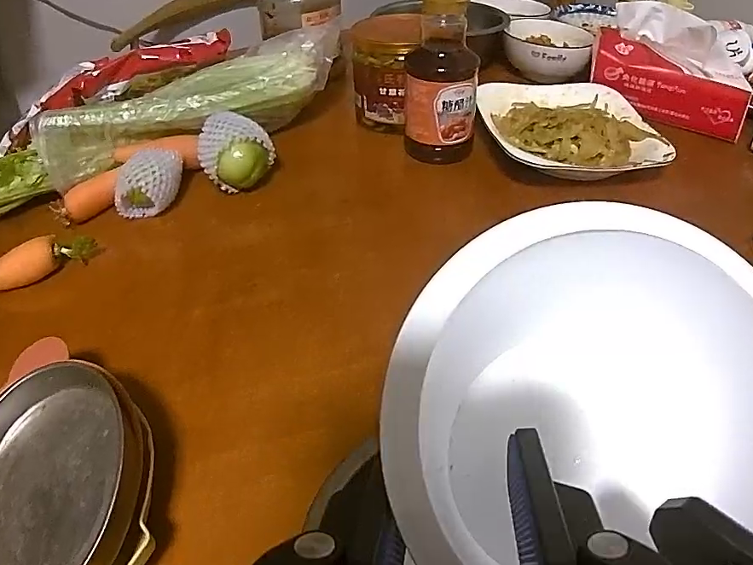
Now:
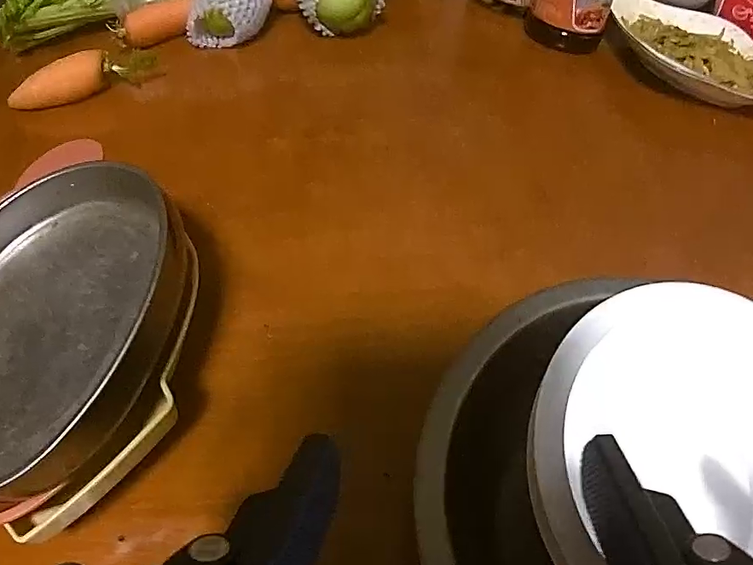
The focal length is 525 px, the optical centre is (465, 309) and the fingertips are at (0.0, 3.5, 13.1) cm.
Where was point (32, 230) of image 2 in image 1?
[26, 414]
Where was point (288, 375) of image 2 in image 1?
[227, 505]
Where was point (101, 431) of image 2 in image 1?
[106, 560]
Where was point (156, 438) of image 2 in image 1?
[143, 560]
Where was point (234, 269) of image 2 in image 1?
[178, 428]
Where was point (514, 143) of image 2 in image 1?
[388, 275]
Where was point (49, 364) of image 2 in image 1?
[61, 517]
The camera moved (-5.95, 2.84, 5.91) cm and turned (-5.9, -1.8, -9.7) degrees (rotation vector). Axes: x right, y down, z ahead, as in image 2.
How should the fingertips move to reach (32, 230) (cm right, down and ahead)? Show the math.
In image 1: (26, 414)
Lens distortion: too large to triangulate
Depth by eye ≈ 16.7 cm
Right of the camera ≈ -18.6 cm
Down from the camera ≈ -3.4 cm
Offset = (right, down, depth) - fingertips = (-18.6, -3.4, 16.7) - (0.0, 3.5, 13.1) = (-18.6, -6.9, 3.6) cm
If I closed now, would that point be between the fingertips? no
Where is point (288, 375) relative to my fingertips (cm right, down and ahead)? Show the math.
In image 1: (227, 505)
Lens distortion: too large to triangulate
Depth by eye ≈ 18.2 cm
Right of the camera ≈ -6.4 cm
Down from the camera ≈ 2.4 cm
Offset = (right, down, depth) - fingertips = (-6.4, 2.4, 18.2) - (0.0, 3.5, 13.1) = (-6.4, -1.1, 5.1) cm
If I closed now, would that point be between the fingertips? no
